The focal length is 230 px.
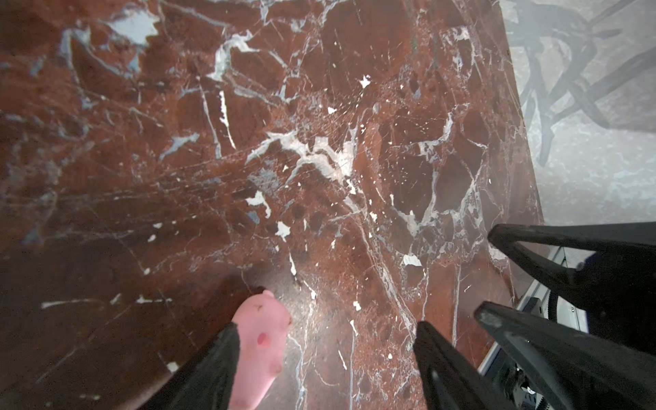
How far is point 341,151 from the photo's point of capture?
0.182 m

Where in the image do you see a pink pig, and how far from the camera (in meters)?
[262,330], 0.117 meters

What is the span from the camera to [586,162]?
436 mm

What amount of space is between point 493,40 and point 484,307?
44.7cm

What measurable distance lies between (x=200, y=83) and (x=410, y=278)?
0.213m

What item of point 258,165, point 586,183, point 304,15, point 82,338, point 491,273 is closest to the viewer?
point 82,338

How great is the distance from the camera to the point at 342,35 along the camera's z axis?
194 millimetres

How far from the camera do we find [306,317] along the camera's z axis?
0.153 meters

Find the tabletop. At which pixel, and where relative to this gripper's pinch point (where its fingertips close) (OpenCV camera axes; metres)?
[319,142], offset (-0.004, -0.094, 0.077)

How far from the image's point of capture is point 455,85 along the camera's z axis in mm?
296

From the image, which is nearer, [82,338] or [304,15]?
[82,338]

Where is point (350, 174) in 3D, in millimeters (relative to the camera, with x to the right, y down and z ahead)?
(19, -22, 185)

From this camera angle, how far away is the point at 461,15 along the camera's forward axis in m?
0.323

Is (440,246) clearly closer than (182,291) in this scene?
No

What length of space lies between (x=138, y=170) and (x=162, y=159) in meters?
0.011

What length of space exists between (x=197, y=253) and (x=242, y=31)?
130 mm

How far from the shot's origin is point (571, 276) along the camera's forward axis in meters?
0.157

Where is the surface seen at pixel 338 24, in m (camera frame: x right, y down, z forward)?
(0.010, -0.141, 0.192)

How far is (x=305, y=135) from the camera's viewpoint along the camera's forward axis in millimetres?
165
